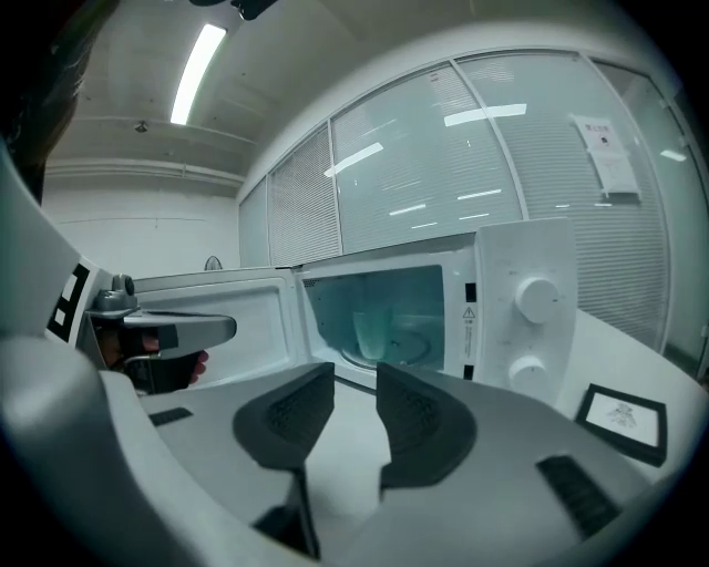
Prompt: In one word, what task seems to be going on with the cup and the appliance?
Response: heating

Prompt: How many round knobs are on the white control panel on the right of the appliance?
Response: two

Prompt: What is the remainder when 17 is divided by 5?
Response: The remainder is 2.

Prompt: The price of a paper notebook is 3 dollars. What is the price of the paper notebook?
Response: 3 dollars

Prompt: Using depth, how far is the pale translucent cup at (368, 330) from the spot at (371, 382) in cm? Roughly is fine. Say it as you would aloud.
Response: nine centimetres

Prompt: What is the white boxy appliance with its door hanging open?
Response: a microwave oven

